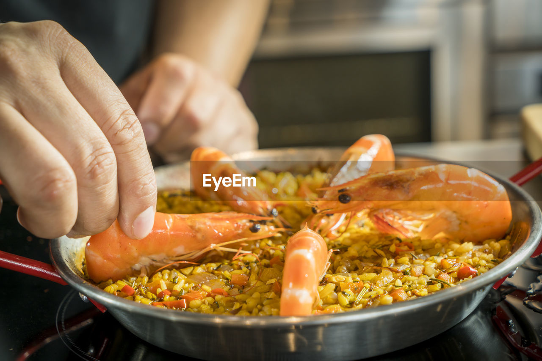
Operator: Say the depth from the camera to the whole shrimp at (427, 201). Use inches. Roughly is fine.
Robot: 15 inches.
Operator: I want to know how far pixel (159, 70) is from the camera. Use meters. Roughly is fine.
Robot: 0.55 meters.
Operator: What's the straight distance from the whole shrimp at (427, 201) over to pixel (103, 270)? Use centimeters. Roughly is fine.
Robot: 19 centimeters.
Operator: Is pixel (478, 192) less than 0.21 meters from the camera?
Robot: Nope.
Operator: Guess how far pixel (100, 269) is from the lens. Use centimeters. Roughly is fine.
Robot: 35 centimeters.
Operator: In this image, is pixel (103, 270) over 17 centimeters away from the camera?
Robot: Yep.
